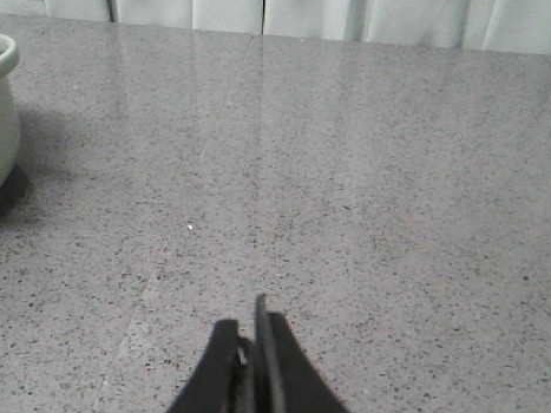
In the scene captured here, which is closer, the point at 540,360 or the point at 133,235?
the point at 540,360

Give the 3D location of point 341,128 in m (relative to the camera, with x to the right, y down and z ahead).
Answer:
(0.061, -0.072, 0.539)

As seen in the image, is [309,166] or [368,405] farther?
[309,166]

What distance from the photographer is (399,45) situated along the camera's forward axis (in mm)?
716

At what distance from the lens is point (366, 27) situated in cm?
71.6

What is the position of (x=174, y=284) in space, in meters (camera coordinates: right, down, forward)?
(-0.063, 0.049, 0.358)

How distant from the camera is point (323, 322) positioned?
13.43 inches

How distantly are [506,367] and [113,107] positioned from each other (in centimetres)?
39.9

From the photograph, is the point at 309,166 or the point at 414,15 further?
the point at 414,15

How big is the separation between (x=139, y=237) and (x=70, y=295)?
65 mm

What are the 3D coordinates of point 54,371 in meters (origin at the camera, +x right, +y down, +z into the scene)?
(-0.116, 0.086, 0.301)

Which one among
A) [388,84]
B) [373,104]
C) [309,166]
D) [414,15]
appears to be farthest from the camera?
[414,15]

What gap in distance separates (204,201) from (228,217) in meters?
0.027

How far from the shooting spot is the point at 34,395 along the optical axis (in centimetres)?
28.8

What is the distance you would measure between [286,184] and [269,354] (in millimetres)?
364

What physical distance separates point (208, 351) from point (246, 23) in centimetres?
67.2

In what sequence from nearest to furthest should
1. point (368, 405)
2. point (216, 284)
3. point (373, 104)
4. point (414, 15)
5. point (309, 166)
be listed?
1. point (368, 405)
2. point (216, 284)
3. point (309, 166)
4. point (373, 104)
5. point (414, 15)

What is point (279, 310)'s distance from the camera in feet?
1.137

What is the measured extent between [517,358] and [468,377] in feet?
0.110

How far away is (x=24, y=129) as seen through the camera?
0.503 metres

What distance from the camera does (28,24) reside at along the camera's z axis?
718 millimetres

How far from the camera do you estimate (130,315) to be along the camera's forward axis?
336 mm

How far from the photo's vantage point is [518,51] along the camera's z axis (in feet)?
2.327
